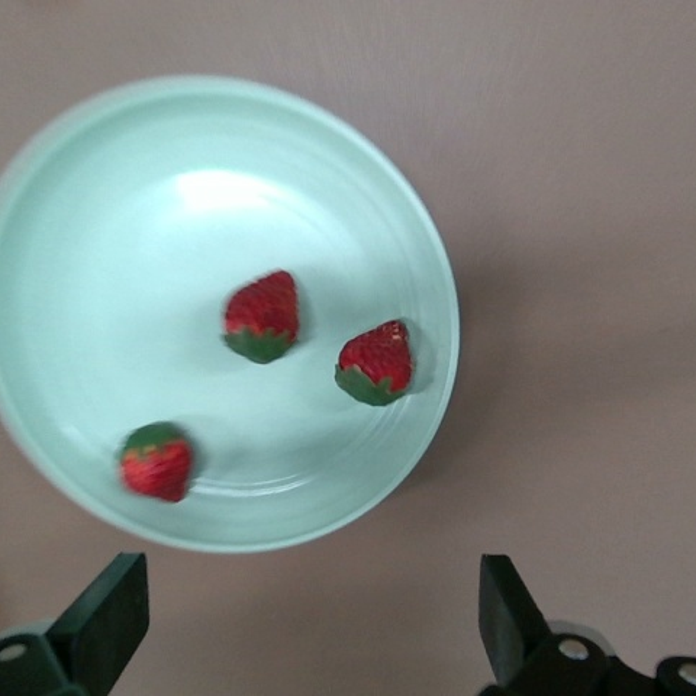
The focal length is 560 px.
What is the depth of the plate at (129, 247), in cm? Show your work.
Real span ≈ 19.7 cm
Opposite edges: (213, 79), (213, 551)
Apparent span = 551 − 79 = 472 px
Distance = focal length × real span / apparent span = 560 × 19.7 / 472 = 23.4 cm
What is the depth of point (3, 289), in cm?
23.2
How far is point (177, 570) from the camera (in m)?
0.288
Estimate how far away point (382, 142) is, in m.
0.232
